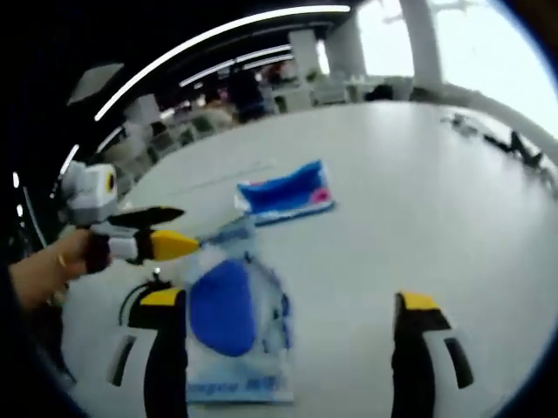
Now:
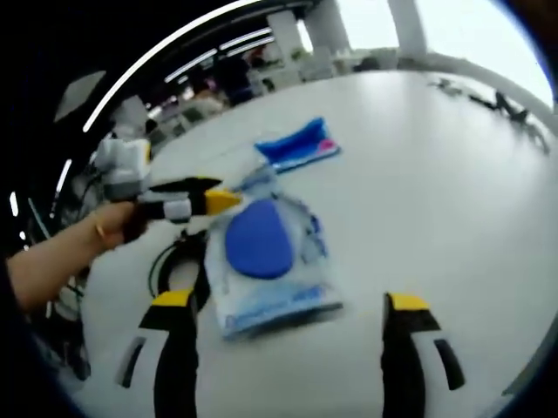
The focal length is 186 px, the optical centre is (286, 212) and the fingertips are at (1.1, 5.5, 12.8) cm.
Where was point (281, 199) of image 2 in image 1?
[254, 264]
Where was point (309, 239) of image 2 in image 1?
[274, 324]
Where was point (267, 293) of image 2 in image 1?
[221, 370]
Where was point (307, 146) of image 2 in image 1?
[298, 195]
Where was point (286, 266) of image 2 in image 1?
[245, 347]
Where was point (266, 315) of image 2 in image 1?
[216, 395]
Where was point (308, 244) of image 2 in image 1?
[272, 330]
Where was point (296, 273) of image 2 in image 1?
[254, 358]
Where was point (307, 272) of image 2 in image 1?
[265, 361]
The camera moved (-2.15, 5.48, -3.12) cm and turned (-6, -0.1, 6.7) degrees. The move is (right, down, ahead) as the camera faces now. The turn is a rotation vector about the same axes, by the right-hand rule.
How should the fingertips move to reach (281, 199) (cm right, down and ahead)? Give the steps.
In image 1: (254, 264)
Lens distortion: small
Without the rotation = (254, 264) rotated by (6, 0.1, -6.7) degrees = (260, 247)
Disparity in y = 247 - 199 = 48 px
Pixels from centre = 247 - 212 = 35 px
Depth = (focal length * move down - pixels from centre * move ahead) / disparity = (186 * 5.48 - 35 * (-3.12)) / 48 = (1019.28 - (-109.2)) / 48 = 1128.48 / 48 = 23.5 cm
Right of the camera = (x - centre x) * depth / focal length = (281 - 286) * 23.5 / 186 = -0.6 cm
Down from the camera = (y - centre y) * depth / focal length = (199 - 212) * 23.5 / 186 = -1.6 cm
Offset = (right, down, depth) - fingertips = (-0.6, -1.6, 23.5) - (1.1, 5.5, 12.8) = (-1.7, -7.1, 10.7) cm
Between the fingers? no
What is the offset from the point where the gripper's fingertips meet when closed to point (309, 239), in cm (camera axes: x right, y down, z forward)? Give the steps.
In image 1: (274, 324)
Lens distortion: too large to triangulate
Estimated depth: about 17.9 cm
Right of the camera = (x - centre x) * depth / focal length = (309 - 286) * 17.9 / 186 = 2.2 cm
Down from the camera = (y - centre y) * depth / focal length = (239 - 212) * 17.9 / 186 = 2.6 cm
Offset = (right, down, depth) - fingertips = (2.2, 2.6, 17.9) - (1.1, 5.5, 12.8) = (1.1, -2.9, 5.1) cm
Between the fingers? no
